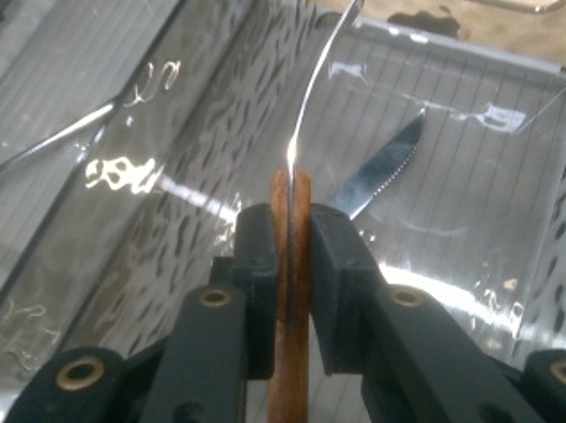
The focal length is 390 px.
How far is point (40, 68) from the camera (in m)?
0.254
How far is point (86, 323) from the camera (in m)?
0.127
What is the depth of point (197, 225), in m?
0.180
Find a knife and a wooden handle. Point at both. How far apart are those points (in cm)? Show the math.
Knife: at (382, 168), depth ≈ 19.9 cm
Wooden handle: at (288, 384), depth ≈ 8.4 cm
Offset in the image plane ≈ 8.3 cm
Depth offset = 19.9 - 8.4 = 11.5 cm
Distance = √(offset in the image plane² + depth offset²) = √(8.3² + 11.5²) = 14.2 cm
